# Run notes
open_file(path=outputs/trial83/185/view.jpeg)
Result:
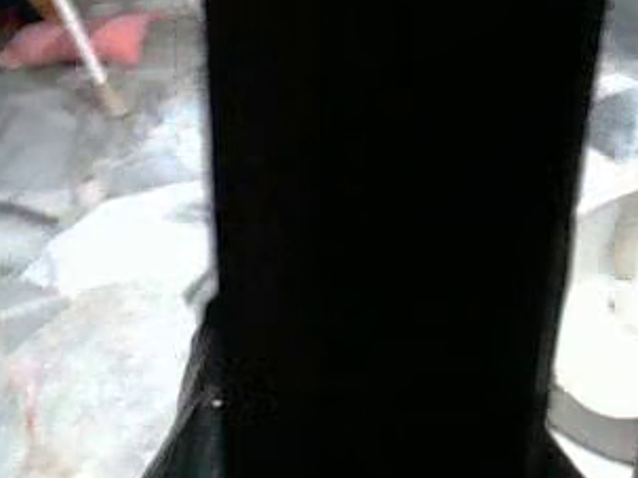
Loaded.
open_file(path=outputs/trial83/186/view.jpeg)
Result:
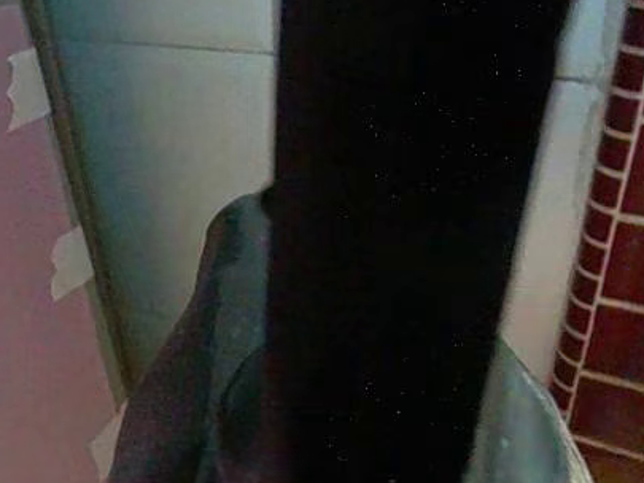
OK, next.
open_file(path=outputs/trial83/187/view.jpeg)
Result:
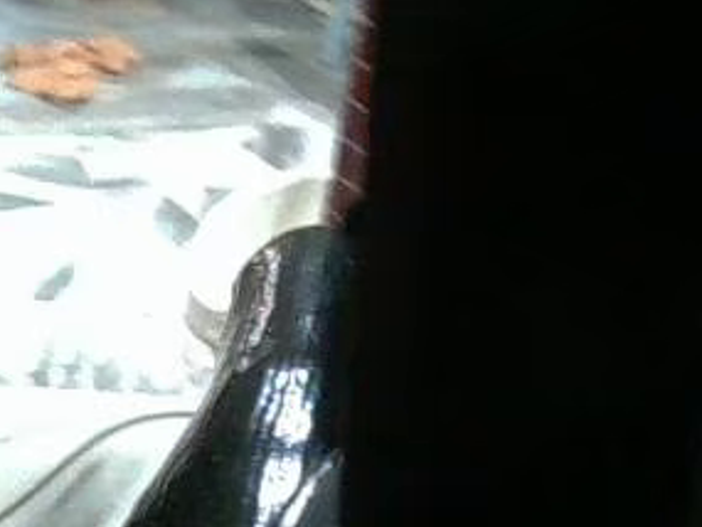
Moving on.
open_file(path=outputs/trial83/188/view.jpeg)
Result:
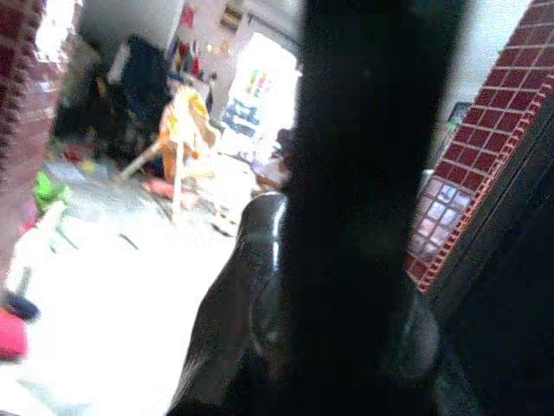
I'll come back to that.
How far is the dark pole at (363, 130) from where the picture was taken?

0.059 m

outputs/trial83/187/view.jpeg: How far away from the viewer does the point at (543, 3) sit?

0.053 m

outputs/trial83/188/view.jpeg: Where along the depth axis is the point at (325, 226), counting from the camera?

0.062 m

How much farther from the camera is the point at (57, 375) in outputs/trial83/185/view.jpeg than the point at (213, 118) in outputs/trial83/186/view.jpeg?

0.824 m

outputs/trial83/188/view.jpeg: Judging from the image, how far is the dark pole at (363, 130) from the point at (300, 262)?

0.026 m

